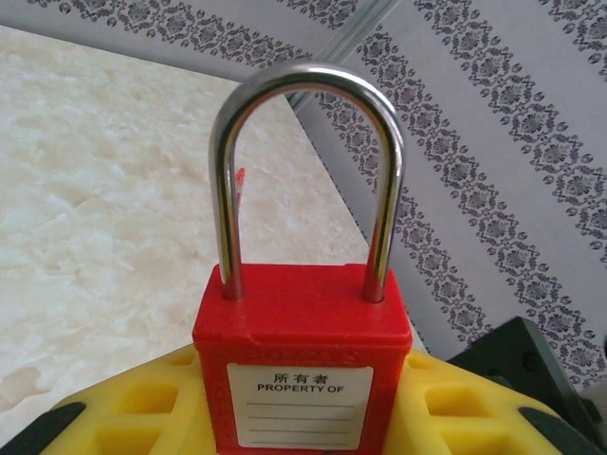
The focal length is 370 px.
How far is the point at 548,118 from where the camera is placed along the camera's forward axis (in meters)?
0.58

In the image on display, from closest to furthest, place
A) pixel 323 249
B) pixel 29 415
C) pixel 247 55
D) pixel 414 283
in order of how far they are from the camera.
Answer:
pixel 29 415 < pixel 323 249 < pixel 247 55 < pixel 414 283

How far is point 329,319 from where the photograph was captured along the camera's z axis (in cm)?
6.8

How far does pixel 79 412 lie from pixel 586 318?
0.72m

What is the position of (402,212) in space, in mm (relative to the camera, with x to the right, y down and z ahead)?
(212, -36, 752)

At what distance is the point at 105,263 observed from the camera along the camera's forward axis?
38.6 centimetres

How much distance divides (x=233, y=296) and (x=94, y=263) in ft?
1.20

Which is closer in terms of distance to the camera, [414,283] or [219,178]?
[219,178]

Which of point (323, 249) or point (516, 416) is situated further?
point (323, 249)

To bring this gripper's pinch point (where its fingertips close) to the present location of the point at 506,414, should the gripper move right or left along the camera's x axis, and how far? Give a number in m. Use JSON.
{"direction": "right", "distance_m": 0.035}

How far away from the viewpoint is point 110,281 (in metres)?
0.38

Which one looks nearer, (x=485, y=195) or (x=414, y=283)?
(x=485, y=195)

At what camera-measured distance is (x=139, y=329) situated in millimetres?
375

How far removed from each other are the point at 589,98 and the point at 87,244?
70.0cm

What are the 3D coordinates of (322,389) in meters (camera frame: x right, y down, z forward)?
(0.005, 0.030, 0.072)

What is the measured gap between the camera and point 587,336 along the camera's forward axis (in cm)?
58.1

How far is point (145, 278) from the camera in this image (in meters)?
0.41

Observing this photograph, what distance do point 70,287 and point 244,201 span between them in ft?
0.91

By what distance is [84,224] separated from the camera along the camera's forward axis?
39.3 cm

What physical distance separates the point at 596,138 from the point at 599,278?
21.0 centimetres

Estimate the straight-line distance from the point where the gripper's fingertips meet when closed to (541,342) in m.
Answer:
0.10

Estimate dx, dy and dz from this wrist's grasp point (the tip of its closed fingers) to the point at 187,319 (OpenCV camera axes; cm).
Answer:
(-12.3, 6.5, 32.0)

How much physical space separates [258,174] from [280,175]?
0.05 meters

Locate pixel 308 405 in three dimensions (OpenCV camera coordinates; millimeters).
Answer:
(2, 35, 74)

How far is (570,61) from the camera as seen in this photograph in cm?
55.2

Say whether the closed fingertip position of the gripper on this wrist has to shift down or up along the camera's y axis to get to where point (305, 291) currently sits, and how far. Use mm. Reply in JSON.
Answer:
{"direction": "up", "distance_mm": 22}

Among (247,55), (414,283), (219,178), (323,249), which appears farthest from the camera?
(414,283)
